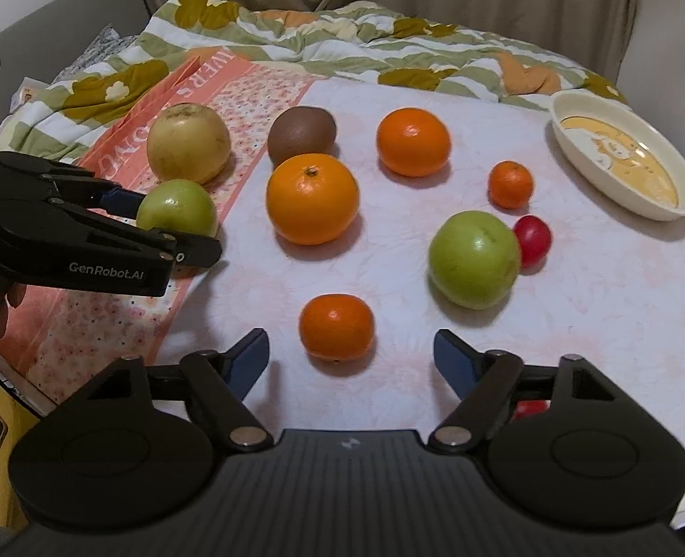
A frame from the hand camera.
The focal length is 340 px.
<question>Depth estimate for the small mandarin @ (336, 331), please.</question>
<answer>about 15.9 centimetres</answer>
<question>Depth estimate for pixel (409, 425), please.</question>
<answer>about 16.0 centimetres</answer>
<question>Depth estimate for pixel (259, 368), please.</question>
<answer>about 12.4 centimetres</answer>
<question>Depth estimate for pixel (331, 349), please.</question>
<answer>about 16.1 centimetres</answer>
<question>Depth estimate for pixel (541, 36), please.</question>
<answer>about 100.9 centimetres</answer>
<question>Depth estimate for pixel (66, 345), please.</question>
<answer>about 18.2 centimetres</answer>
